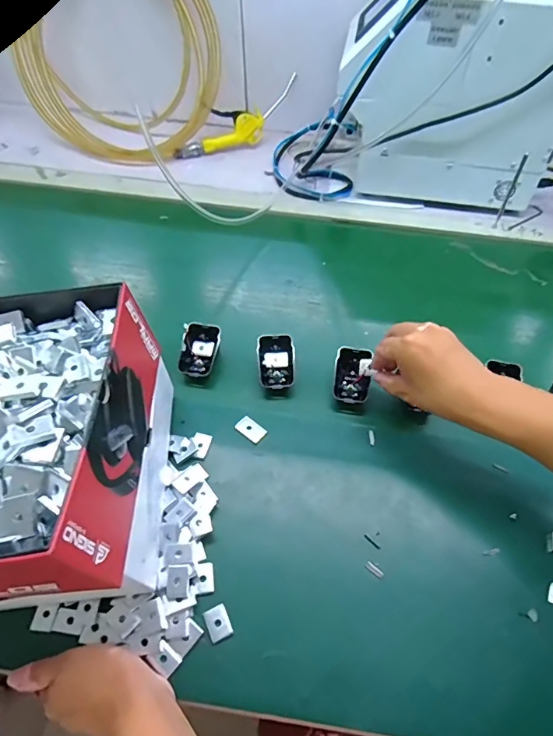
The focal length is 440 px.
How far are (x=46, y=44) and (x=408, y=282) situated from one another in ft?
2.64

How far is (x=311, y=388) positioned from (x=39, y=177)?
25.46 inches

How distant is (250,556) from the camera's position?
43.4 cm

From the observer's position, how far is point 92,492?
0.988ft

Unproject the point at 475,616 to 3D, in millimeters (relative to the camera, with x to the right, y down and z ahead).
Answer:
(192, 240, 398)

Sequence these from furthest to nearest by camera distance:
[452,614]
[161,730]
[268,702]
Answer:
[452,614], [268,702], [161,730]

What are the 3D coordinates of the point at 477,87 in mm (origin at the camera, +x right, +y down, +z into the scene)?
(287, -394, 650)

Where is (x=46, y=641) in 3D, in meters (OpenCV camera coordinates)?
(-0.209, 0.251, 0.395)

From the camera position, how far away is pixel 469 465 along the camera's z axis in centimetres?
49.3

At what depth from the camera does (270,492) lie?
47.4 centimetres

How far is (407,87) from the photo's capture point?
2.204ft

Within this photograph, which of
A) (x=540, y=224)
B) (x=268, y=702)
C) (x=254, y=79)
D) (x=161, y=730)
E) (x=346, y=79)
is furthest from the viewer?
(x=254, y=79)

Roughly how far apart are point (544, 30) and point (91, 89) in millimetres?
807

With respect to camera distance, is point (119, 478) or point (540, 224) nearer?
point (119, 478)

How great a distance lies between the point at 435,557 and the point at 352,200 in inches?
23.90

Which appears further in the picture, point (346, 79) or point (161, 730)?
point (346, 79)

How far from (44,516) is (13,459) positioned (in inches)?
2.00

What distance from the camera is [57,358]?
1.253 feet

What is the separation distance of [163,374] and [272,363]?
0.441 feet

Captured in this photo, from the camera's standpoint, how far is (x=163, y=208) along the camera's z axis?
786mm

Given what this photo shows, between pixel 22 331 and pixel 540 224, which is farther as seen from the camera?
pixel 540 224

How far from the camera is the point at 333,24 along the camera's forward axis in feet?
2.73

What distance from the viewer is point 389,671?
1.263 feet
